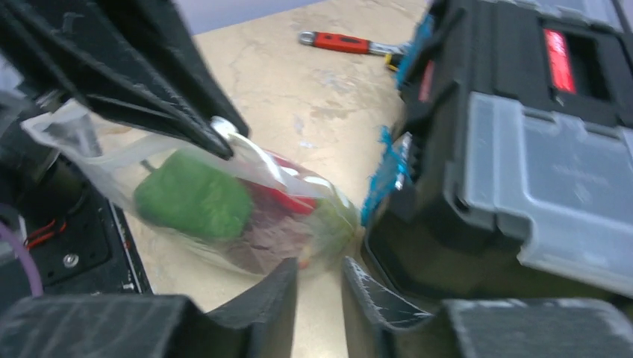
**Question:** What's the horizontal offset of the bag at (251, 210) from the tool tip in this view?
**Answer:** Left by 5.0 cm.

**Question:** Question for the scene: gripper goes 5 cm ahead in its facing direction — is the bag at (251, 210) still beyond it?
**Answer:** Yep.

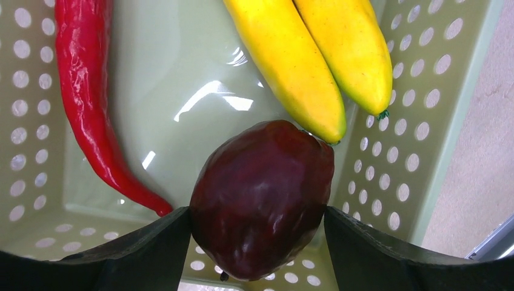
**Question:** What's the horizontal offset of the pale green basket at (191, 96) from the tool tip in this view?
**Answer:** Left by 4.3 cm.

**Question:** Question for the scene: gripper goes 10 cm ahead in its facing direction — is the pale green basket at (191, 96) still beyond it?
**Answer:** Nope.

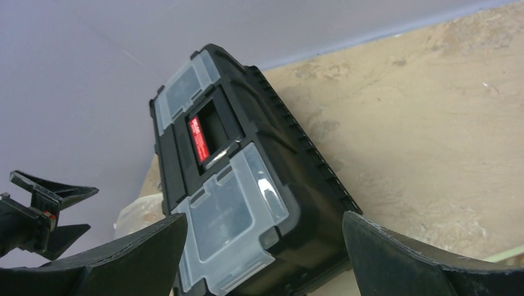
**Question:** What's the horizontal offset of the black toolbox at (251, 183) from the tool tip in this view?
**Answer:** Left by 1.2 cm.

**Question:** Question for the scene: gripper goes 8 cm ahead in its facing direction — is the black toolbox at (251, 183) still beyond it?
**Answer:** Yep.

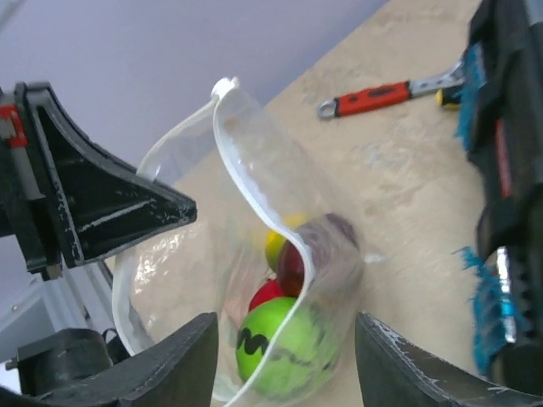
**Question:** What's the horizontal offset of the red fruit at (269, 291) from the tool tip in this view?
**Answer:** Left by 1.4 cm.

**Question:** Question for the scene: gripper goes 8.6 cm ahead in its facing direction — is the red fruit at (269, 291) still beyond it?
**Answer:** Yep.

